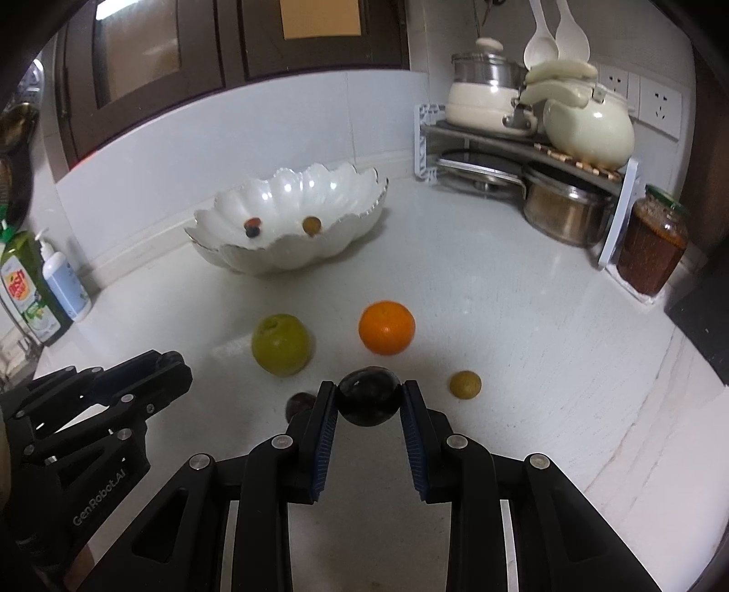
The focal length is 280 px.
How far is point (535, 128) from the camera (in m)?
0.338
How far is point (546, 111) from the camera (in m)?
0.278
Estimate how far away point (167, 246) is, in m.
0.413
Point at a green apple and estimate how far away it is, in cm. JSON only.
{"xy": [282, 344], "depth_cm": 19.7}
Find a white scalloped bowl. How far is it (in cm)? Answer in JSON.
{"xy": [345, 198], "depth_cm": 41.8}
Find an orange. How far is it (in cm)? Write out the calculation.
Location: (386, 323)
Edges: (358, 327), (415, 327)
Apparent size = 415 - 358 = 57 px
Real size ≈ 4.4 cm
Depth = focal length · real size / apparent size = 280 · 4.4 / 57 = 21.6 cm
